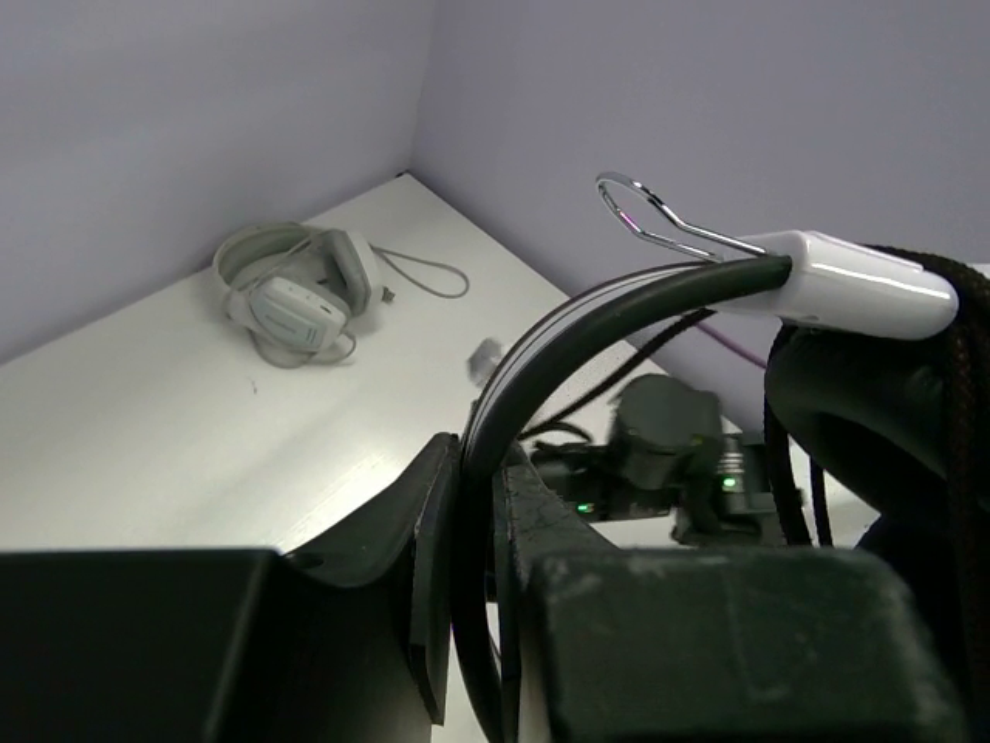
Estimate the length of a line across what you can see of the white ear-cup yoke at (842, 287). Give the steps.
Physical size ≈ 1.7 cm
Edge pixels: (834, 329), (851, 244)
Size in the image = sqrt((851 - 834)^2 + (329 - 244)^2) = 87 px
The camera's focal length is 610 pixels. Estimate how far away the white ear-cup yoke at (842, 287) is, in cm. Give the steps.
Depth = focal length * physical size / size in the image = 610 * 1.7 / 87 = 11.9 cm
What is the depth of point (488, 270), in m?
0.930
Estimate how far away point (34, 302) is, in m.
0.634
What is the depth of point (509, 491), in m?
0.105
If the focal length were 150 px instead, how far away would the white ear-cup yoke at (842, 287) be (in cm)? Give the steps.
Depth = focal length * physical size / size in the image = 150 * 1.7 / 87 = 2.9 cm
